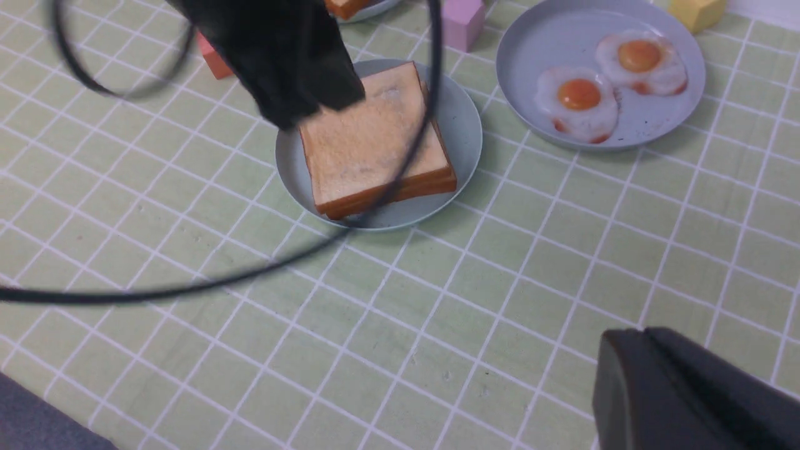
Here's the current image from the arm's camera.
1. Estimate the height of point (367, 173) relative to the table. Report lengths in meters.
0.044 m
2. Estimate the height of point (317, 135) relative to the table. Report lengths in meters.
0.043 m
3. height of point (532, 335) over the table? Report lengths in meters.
0.000 m
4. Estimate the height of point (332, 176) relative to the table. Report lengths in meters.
0.042 m
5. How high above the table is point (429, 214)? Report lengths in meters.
0.022 m
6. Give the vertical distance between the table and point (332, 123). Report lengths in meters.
0.044 m
